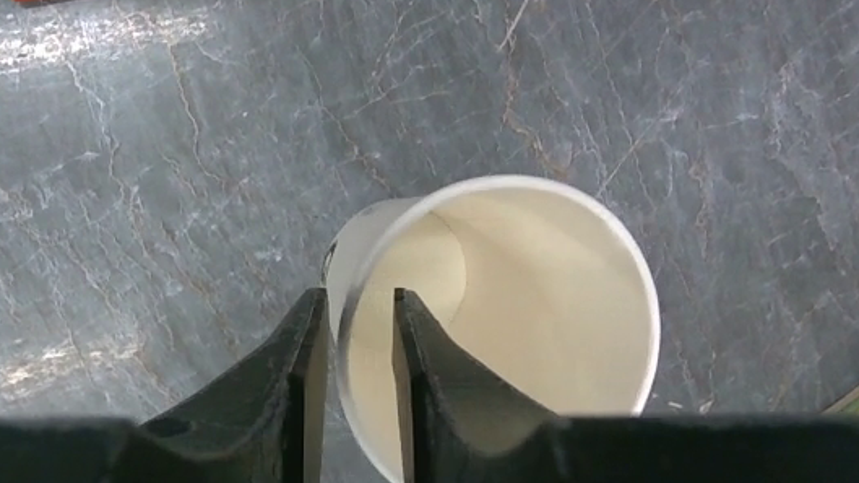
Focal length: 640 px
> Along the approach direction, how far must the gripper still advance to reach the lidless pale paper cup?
approximately 3.6 centimeters
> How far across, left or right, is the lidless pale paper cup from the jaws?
right 4.8 centimeters
